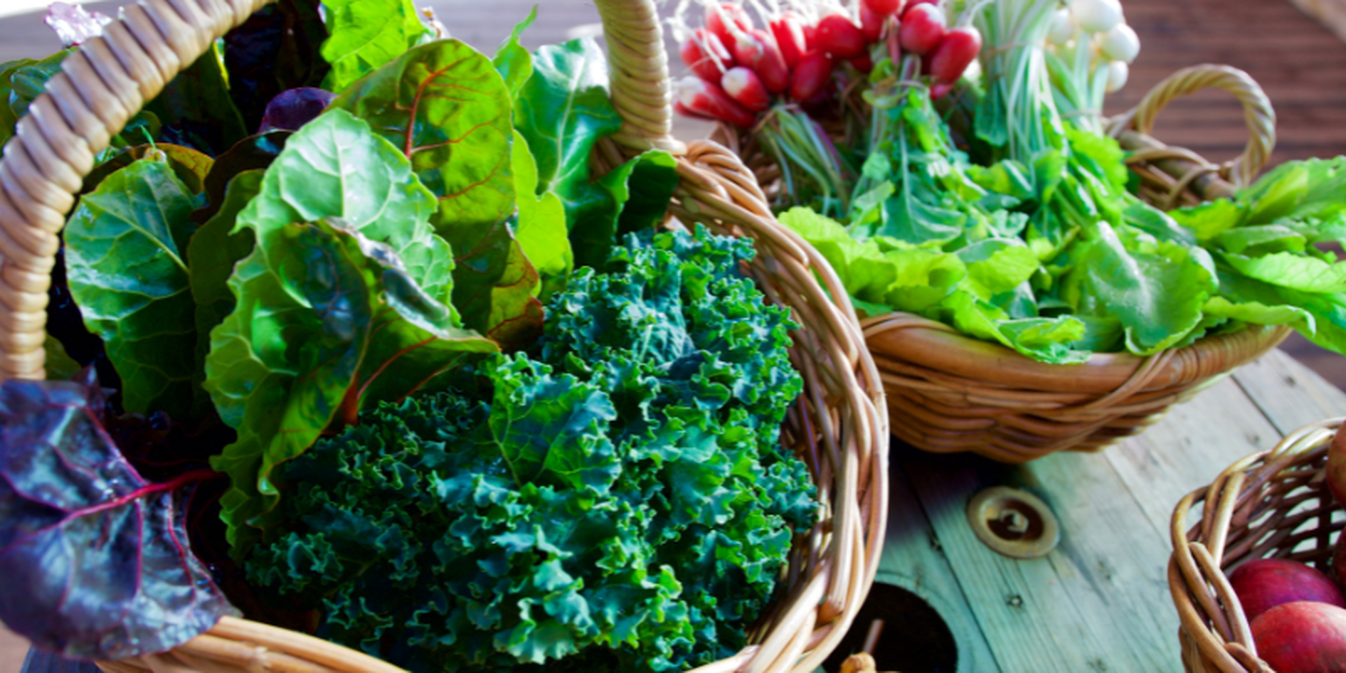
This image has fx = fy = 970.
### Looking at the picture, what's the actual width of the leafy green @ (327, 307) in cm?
11.9cm

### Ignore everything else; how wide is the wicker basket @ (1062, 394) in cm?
30.5cm

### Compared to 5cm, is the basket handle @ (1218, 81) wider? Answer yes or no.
yes

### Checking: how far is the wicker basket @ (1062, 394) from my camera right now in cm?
60.1cm

